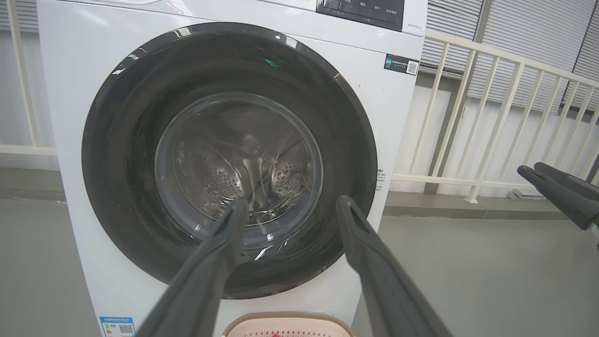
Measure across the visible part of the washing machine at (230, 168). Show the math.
Physical span ≈ 59.4 cm
Opposite edges: (60, 168), (393, 168)
Span in pixels = 393 - 60 = 333 px
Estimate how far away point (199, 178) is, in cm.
44.4
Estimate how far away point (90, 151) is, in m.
0.326
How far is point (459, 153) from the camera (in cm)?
165.8
